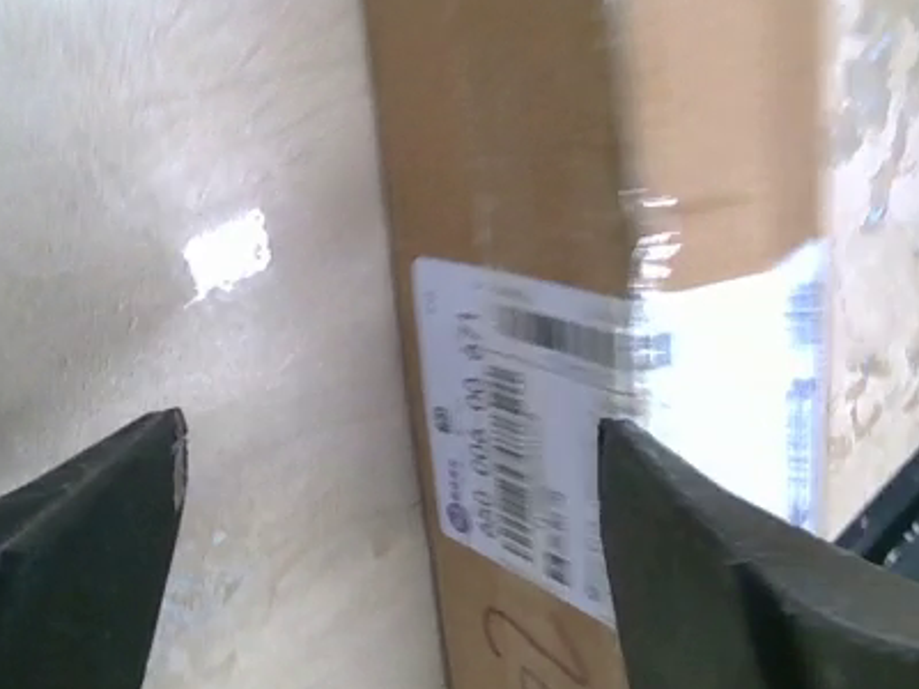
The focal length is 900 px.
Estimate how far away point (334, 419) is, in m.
0.22
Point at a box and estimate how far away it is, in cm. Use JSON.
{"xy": [598, 3], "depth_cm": 15.1}
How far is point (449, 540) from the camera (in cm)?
23.6
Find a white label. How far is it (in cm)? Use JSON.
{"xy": [531, 361], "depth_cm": 19.0}
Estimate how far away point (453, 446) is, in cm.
22.2
